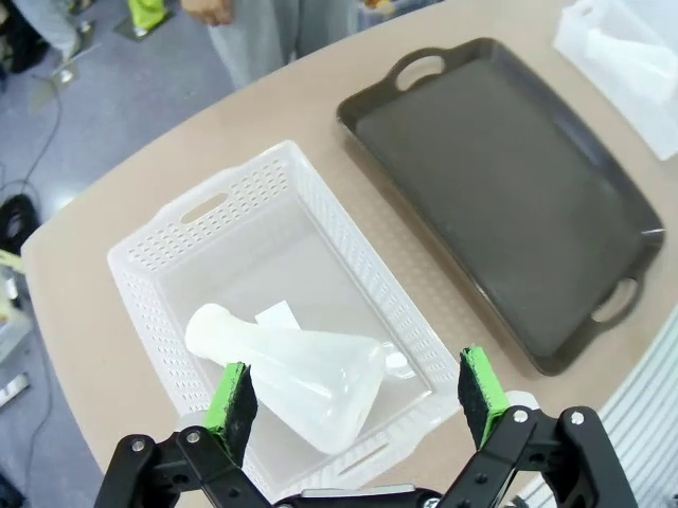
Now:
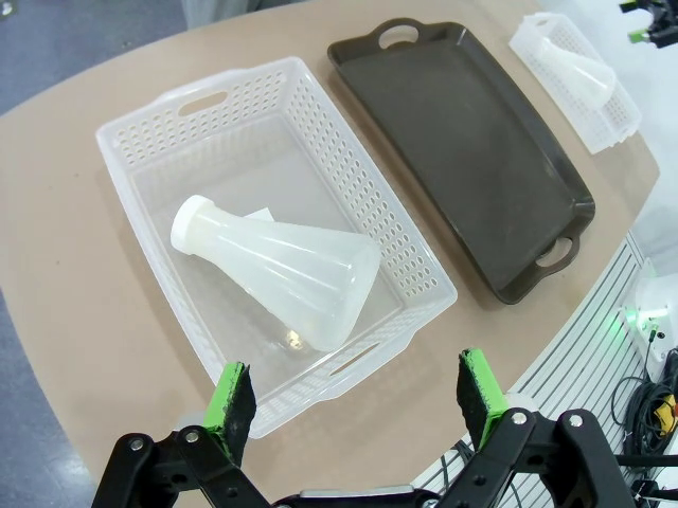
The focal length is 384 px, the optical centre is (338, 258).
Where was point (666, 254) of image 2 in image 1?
out of view
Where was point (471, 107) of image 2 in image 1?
[511, 139]
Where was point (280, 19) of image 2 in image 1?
[289, 81]
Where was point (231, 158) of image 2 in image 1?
[248, 250]
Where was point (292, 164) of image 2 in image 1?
[309, 248]
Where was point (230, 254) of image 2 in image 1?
hidden
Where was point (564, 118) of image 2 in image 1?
[625, 124]
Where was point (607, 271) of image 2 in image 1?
out of view
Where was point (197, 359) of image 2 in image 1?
hidden
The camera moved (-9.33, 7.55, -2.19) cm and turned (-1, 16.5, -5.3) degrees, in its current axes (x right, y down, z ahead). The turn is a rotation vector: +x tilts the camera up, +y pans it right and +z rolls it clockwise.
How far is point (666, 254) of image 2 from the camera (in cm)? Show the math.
Match in image 1: out of view, so can't triangulate
Depth by eye ≈ 122.4 cm
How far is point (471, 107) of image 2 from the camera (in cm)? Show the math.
Match in image 1: (511, 139)
Lens distortion: too large to triangulate
Depth by eye ≈ 50.8 cm
